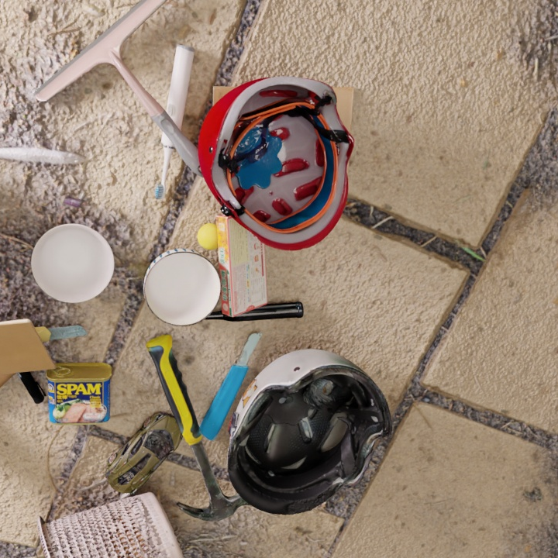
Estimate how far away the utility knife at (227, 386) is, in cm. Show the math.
Edge pixels: (259, 333), (204, 438)
Physical span across the view ≈ 19.4 cm
Span in the image = √((259 - 204)² + (438 - 333)²) = 119 px
Focal length ≈ 710 px
Distance from the camera = focal length × physical span / span in the image = 710 × 19.4 / 119 = 115.7 cm
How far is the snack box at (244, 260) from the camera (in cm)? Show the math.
Edge pixels: (230, 217), (236, 316)
Physical span across the view ≈ 15.1 cm
Span in the image = √((236 - 230)² + (316 - 217)²) = 99 px
Distance from the camera = focal length × physical span / span in the image = 710 × 15.1 / 99 = 108.3 cm
